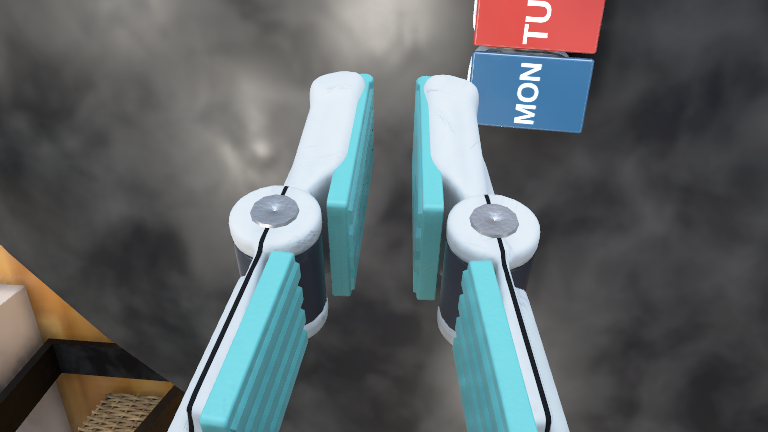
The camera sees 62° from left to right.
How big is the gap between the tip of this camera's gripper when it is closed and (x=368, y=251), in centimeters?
17.5

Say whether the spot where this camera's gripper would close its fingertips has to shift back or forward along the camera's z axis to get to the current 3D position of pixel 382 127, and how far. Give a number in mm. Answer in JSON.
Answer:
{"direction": "forward", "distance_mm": 145}

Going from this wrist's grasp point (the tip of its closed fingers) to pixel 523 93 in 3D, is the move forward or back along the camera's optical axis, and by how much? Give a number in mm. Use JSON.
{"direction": "forward", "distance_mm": 103}

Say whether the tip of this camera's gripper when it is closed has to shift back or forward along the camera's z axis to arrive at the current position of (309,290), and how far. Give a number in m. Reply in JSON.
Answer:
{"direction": "back", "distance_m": 0.028}

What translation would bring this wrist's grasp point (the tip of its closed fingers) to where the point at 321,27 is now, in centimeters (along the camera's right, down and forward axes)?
(-2.8, -6.6, 13.0)

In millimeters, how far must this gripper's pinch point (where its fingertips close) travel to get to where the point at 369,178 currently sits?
9

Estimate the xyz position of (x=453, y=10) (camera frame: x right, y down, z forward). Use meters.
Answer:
(0.028, -0.082, 0.255)

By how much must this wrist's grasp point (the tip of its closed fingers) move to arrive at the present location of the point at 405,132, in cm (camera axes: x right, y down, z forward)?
(0.8, -2.4, 14.4)

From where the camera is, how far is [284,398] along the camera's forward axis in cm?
10.0

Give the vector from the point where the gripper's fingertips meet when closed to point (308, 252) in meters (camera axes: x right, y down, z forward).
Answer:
(-0.014, 0.018, -0.033)

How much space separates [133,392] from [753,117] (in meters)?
1.44

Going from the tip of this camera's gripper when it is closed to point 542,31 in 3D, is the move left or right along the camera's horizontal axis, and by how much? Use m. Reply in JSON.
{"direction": "right", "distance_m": 0.055}

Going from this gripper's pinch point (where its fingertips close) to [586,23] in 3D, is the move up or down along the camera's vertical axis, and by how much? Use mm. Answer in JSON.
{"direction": "up", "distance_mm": 56}

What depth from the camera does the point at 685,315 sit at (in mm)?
296

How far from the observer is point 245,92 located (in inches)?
11.17

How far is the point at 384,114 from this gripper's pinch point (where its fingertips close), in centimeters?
14.6

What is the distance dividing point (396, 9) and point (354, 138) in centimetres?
15.4

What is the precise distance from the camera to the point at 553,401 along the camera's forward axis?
8.7 centimetres

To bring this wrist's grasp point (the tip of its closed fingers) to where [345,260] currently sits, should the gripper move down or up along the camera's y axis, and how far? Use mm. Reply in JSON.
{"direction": "down", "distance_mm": 20}

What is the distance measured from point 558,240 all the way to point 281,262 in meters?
0.22
